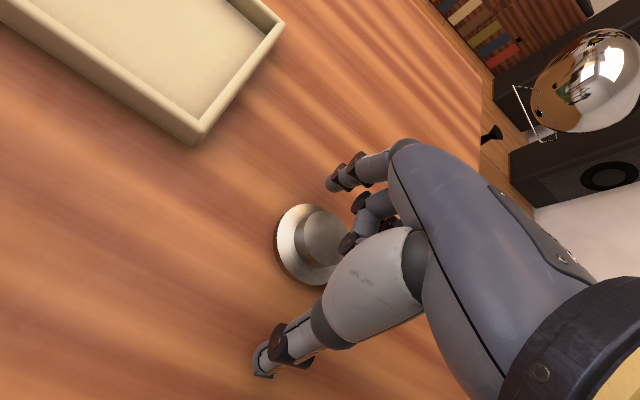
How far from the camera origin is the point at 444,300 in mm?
80

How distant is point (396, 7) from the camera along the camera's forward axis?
418mm

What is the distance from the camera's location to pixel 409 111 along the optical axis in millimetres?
354

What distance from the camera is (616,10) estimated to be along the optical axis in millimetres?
2141

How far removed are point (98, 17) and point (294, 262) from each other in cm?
18.2

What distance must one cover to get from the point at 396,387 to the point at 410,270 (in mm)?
174

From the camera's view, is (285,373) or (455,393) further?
(455,393)

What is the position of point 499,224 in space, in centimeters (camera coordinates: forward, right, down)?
(8.6, 4.8, 0.7)

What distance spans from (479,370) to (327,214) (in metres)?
0.147

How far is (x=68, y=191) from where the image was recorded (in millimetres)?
153

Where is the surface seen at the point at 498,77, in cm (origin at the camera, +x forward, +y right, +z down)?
(278.5, 155.1, -106.4)

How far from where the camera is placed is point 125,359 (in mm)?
145

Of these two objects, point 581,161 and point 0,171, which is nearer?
point 0,171

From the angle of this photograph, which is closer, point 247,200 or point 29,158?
point 29,158

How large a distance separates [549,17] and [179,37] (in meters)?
3.128

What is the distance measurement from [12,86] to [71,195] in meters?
0.060

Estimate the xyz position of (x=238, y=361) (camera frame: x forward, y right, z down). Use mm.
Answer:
(172, -44, 87)

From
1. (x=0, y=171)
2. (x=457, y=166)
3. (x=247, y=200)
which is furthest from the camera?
(x=247, y=200)

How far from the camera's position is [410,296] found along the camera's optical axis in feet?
0.311

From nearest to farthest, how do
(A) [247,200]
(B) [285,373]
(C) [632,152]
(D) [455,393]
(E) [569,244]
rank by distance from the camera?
(B) [285,373]
(A) [247,200]
(D) [455,393]
(C) [632,152]
(E) [569,244]

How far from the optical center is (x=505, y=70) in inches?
110.04

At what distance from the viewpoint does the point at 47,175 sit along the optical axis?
0.494 feet

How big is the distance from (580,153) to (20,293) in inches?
102.62
